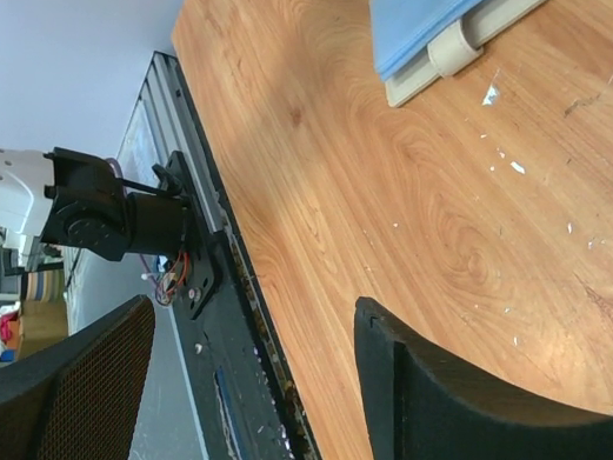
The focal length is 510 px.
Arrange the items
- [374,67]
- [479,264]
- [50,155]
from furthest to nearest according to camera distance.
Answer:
[50,155] → [374,67] → [479,264]

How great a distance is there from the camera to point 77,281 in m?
0.958

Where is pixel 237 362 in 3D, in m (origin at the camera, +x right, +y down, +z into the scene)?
(-0.059, 0.113, 0.426)

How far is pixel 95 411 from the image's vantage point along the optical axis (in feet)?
0.315

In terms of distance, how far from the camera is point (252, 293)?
42.7 centimetres

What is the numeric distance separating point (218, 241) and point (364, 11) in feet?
0.783

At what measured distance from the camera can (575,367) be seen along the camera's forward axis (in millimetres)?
209

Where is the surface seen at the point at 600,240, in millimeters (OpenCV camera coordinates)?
(117, 4, 208)

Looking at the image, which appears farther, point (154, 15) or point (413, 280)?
point (154, 15)

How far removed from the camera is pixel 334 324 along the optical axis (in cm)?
33.3

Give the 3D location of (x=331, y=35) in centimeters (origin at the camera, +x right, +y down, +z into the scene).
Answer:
(1.8, -14.2, 37.4)

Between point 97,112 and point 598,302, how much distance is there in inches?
28.27

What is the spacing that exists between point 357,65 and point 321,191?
8.8 cm

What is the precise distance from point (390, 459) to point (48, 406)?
0.065 metres

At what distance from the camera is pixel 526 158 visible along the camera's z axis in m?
0.238

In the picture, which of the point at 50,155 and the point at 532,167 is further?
the point at 50,155

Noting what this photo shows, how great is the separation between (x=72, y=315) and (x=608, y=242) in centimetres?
96.3

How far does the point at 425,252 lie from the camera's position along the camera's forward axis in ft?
0.917

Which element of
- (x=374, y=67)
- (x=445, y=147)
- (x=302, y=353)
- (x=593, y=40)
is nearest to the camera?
(x=593, y=40)

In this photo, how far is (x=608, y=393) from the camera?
0.199 meters

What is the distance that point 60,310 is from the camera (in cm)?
359.0

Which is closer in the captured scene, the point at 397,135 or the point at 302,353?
the point at 397,135

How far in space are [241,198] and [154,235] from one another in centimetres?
10.5
